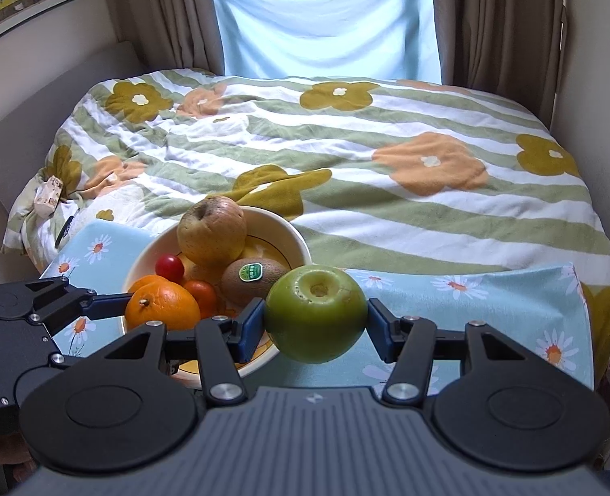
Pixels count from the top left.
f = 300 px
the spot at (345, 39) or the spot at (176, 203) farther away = the spot at (345, 39)
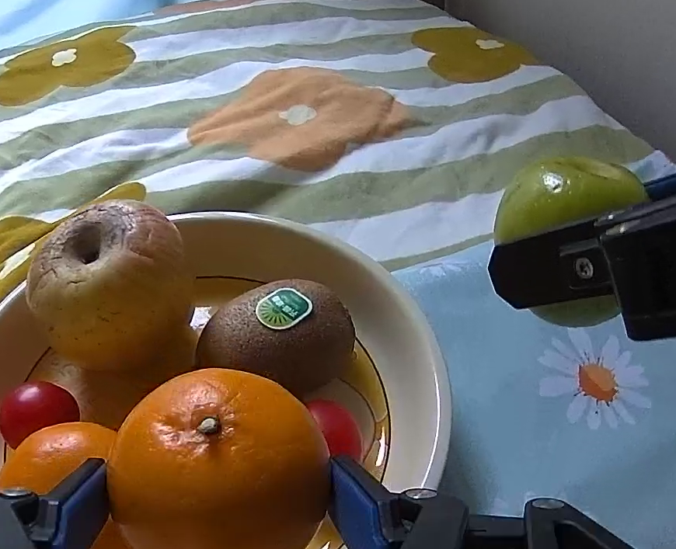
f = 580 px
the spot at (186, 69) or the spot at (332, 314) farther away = the spot at (186, 69)
